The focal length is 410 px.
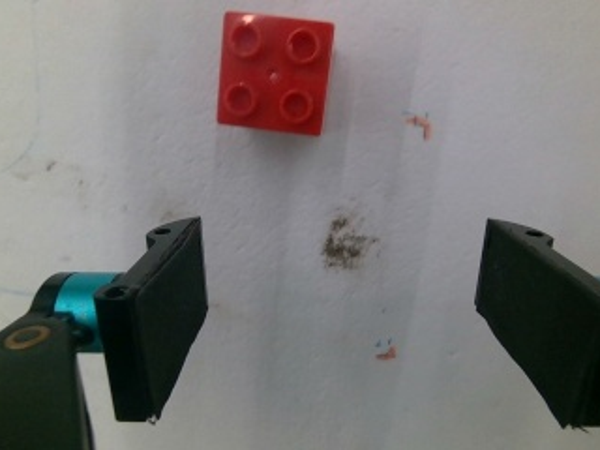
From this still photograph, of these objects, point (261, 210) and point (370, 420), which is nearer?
point (261, 210)

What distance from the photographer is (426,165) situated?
0.156m

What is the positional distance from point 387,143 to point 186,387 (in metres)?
0.141

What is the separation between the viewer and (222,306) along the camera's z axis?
0.579ft

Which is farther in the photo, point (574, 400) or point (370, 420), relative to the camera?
point (370, 420)

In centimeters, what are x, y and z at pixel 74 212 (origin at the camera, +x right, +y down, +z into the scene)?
(-9.5, -0.5, 17.1)

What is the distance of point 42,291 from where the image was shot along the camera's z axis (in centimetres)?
7.9

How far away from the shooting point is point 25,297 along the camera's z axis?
18.2 cm

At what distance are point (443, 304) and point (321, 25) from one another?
0.119m

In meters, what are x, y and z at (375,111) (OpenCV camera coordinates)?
(0.029, -0.043, 0.153)

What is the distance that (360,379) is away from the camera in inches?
7.12

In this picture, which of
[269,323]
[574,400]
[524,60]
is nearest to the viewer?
[574,400]

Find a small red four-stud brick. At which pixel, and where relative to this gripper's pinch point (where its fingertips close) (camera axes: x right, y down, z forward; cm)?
(276,74), offset (-1.7, -4.9, -0.1)

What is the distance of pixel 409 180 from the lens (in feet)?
0.516

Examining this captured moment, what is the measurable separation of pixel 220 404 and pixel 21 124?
14.7 centimetres

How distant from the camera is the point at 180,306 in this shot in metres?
0.087

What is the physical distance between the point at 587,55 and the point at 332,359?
0.500 ft

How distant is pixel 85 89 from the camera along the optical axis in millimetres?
159
